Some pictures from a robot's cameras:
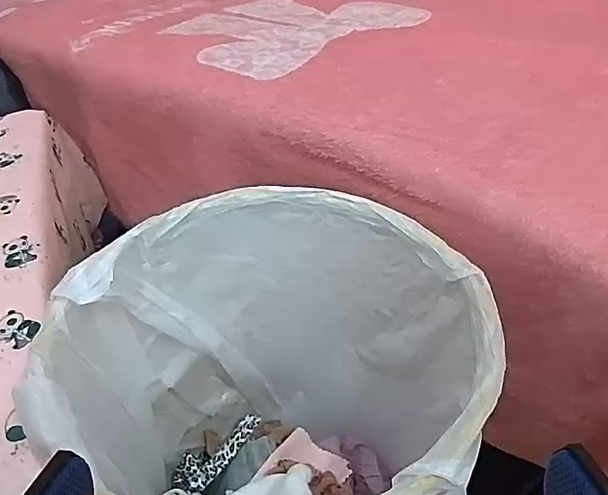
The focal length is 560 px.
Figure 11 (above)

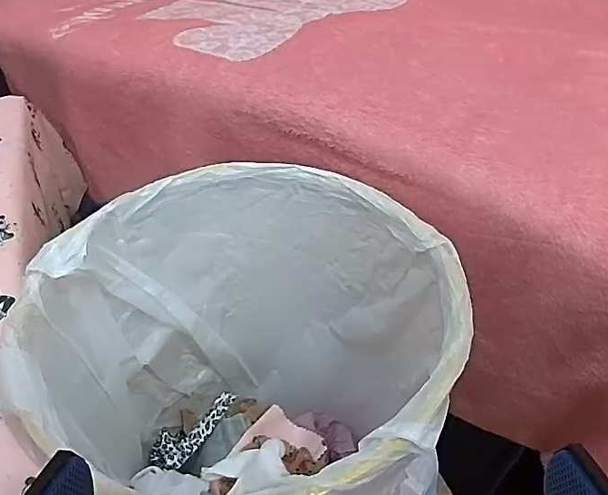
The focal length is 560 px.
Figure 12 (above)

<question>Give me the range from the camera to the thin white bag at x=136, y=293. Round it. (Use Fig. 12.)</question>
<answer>37cm</answer>
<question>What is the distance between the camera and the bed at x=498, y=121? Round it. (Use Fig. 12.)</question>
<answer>38cm</answer>
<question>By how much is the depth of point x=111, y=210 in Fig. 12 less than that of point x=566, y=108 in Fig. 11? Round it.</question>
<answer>7cm</answer>
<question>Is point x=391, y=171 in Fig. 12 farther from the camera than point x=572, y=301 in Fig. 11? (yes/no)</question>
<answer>yes</answer>
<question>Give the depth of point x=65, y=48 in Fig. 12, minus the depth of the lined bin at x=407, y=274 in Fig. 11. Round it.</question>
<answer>22cm</answer>
